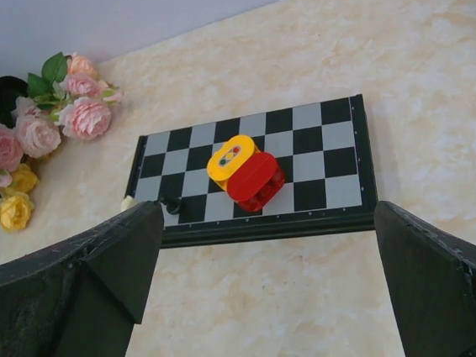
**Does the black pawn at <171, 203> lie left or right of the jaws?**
left

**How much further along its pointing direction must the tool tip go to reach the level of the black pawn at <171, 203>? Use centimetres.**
15.6

